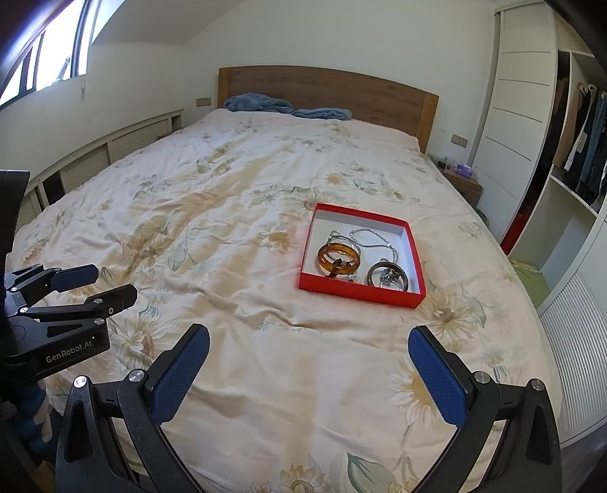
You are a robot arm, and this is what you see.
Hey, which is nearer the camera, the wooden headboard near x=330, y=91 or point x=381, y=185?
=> point x=381, y=185
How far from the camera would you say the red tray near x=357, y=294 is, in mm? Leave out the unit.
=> 349
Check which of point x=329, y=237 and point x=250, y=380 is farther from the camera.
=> point x=329, y=237
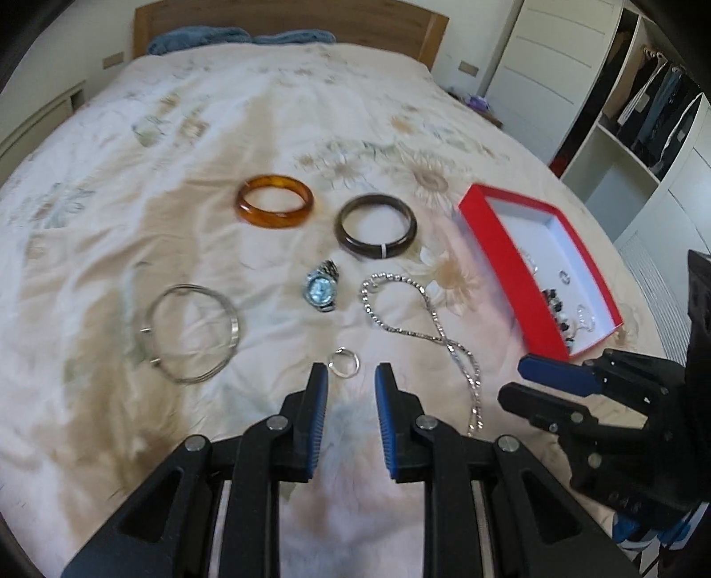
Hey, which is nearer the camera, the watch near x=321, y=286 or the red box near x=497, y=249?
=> watch
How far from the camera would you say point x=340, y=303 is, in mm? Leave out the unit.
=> 199
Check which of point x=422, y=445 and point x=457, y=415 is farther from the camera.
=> point x=457, y=415
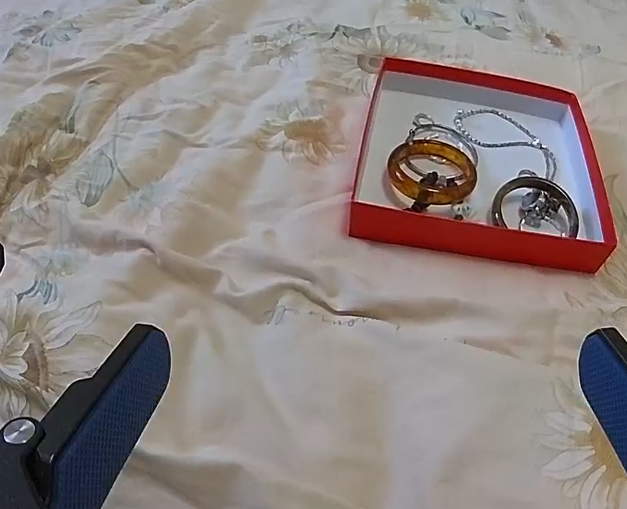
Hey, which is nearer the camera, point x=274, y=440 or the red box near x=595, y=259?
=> point x=274, y=440
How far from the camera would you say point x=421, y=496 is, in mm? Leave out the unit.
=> 225
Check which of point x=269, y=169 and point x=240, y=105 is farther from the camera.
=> point x=240, y=105
